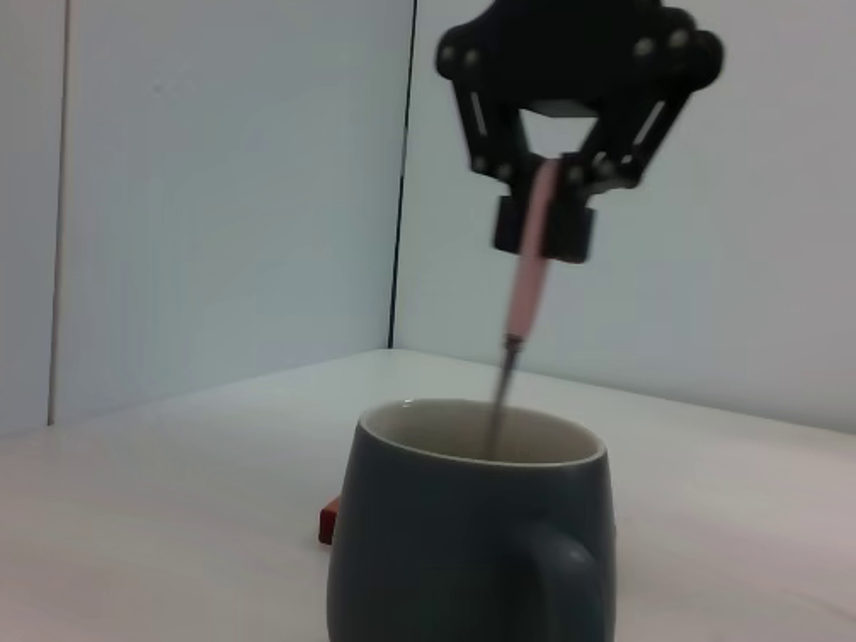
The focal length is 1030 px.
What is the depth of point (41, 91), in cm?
59.6
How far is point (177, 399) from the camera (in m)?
0.72
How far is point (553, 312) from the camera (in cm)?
87.5
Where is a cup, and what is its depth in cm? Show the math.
Pixel: (460, 547)
Endpoints: (337, 521), (611, 521)
Span in the image = 611 - 337 = 274 px
Real span ~ 8.3 cm
Depth = focal length * real span / span in the image = 1030 * 8.3 / 274 = 31.2 cm
